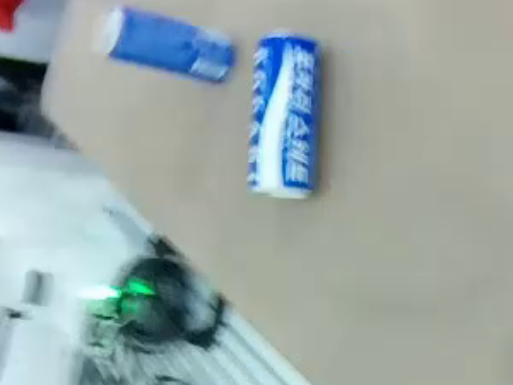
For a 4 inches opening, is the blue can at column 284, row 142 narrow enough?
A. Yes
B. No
A
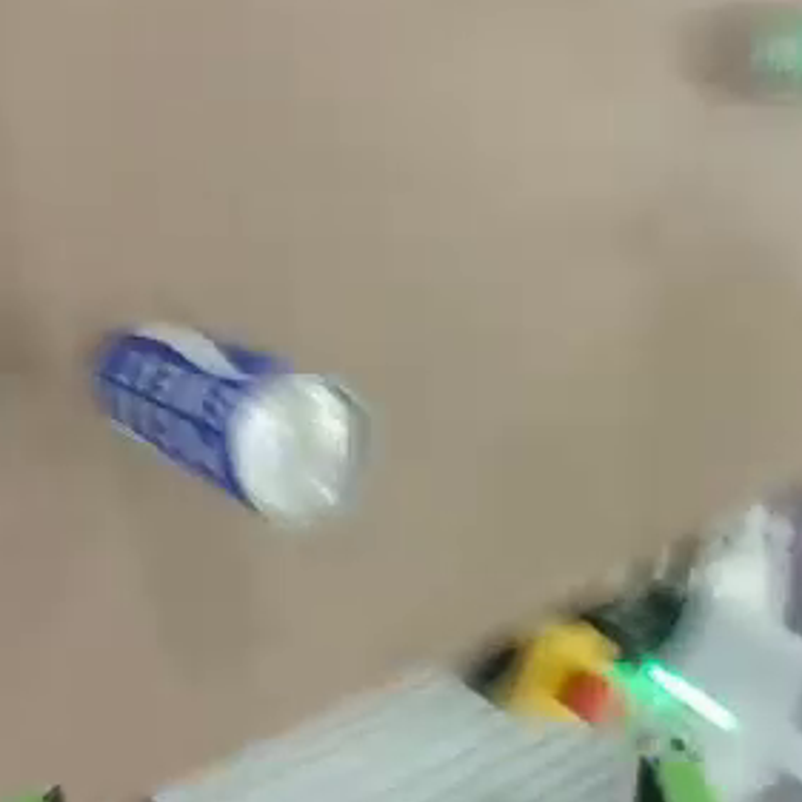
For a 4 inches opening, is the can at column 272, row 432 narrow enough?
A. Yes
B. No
A
